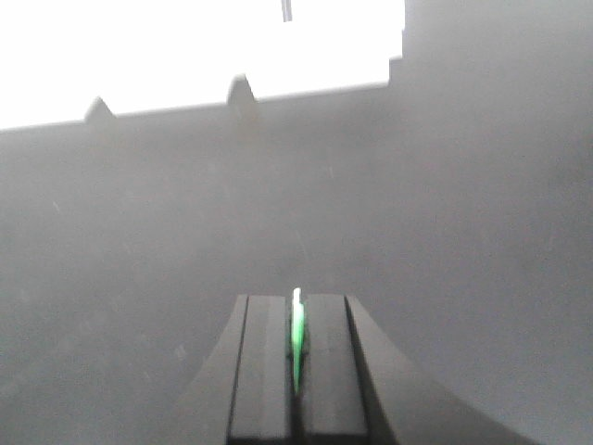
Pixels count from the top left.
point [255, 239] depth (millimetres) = 312
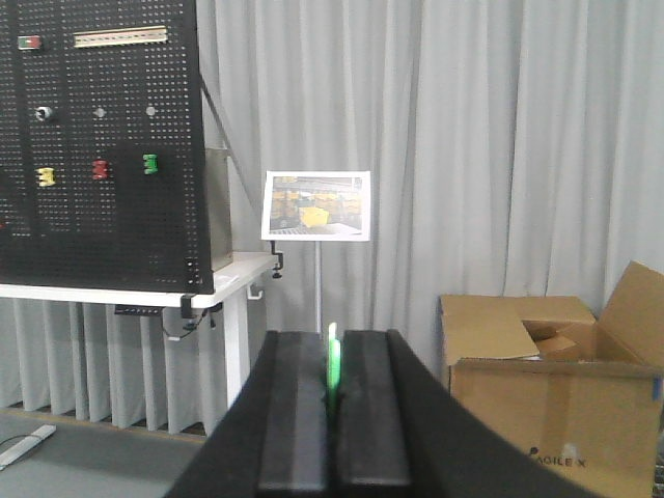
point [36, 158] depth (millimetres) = 1347
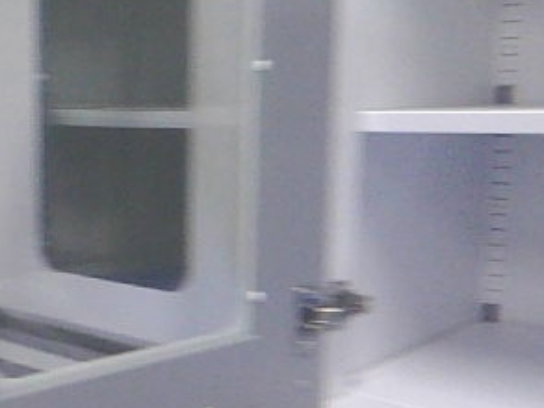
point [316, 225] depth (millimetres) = 809
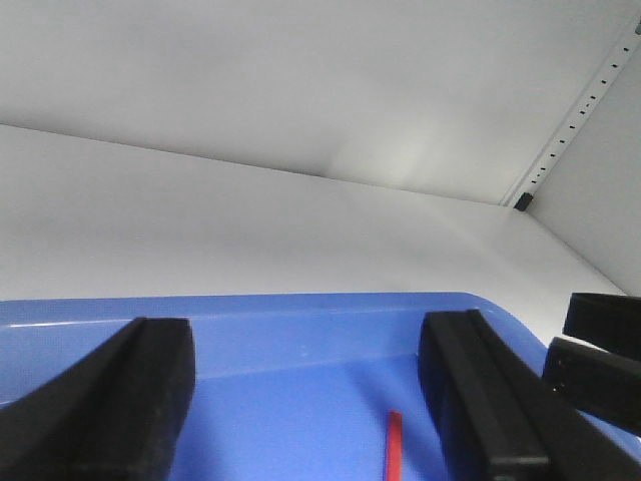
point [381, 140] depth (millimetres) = 492
